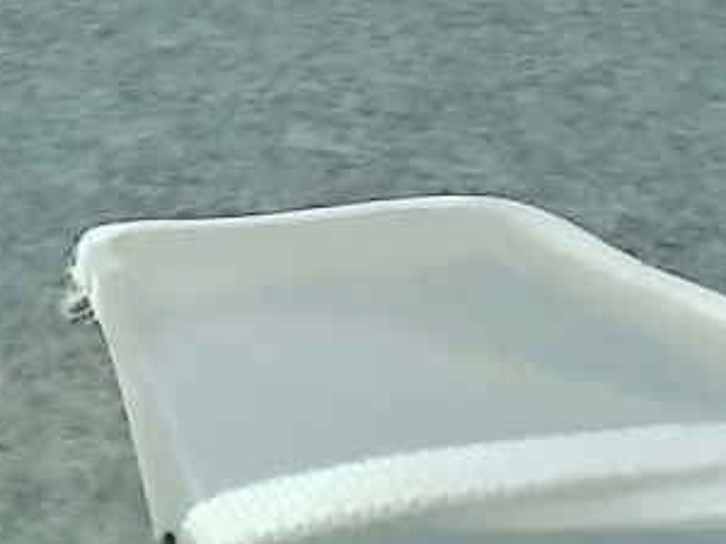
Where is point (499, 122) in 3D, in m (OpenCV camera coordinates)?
(0.042, -0.046, 0.351)

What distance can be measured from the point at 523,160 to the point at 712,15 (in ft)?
0.34

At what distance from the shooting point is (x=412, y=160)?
338mm

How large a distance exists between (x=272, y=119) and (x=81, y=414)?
12.4 centimetres

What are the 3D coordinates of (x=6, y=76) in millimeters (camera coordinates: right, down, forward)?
(-116, -63, 357)

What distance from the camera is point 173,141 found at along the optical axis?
0.34 m

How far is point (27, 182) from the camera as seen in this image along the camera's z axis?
0.32 meters

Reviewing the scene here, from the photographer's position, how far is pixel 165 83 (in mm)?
358

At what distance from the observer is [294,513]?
0.431 ft

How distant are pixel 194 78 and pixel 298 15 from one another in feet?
0.16

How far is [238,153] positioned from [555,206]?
3.78 inches

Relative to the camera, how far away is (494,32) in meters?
0.38

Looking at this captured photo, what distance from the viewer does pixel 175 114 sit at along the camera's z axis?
0.35 metres

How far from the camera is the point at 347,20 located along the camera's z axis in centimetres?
38.5

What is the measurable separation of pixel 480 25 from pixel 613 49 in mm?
45

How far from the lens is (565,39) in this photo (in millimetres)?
382

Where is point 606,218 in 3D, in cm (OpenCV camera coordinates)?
(7.0, -1.5, 32.4)
